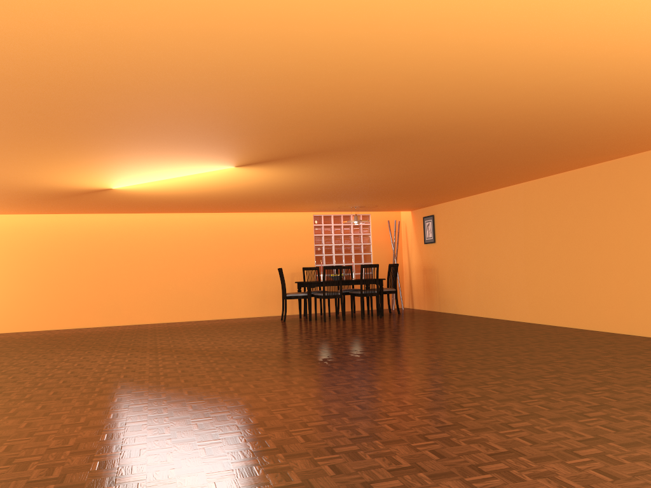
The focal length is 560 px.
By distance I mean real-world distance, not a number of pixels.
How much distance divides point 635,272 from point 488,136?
2263mm

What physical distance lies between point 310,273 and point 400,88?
685 cm

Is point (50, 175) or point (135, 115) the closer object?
point (135, 115)

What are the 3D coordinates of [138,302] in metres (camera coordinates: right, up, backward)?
(-2.95, -0.93, -8.90)

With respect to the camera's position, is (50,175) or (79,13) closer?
(79,13)

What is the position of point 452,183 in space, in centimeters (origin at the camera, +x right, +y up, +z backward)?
(153, 72, -678)

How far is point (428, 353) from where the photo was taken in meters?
4.77

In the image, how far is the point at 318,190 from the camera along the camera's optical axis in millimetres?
6918

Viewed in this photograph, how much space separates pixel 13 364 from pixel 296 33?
435 cm

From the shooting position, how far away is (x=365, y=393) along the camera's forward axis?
11.0 feet

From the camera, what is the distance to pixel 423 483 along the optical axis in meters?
1.92

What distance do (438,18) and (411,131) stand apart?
184cm

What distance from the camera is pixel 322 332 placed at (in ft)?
22.2

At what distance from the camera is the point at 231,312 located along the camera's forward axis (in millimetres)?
9318

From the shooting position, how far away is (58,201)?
6.96m

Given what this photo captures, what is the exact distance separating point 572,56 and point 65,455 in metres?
2.92

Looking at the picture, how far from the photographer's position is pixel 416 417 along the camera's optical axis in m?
2.76

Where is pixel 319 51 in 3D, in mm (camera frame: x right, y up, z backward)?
(-27, 859, -2511)

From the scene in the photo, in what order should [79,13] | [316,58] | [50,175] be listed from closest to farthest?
1. [79,13]
2. [316,58]
3. [50,175]

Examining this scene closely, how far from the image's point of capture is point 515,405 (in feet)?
9.56

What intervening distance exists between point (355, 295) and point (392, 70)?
19.4ft

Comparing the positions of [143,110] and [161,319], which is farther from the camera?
[161,319]

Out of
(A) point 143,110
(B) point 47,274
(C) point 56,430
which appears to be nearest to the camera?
(C) point 56,430
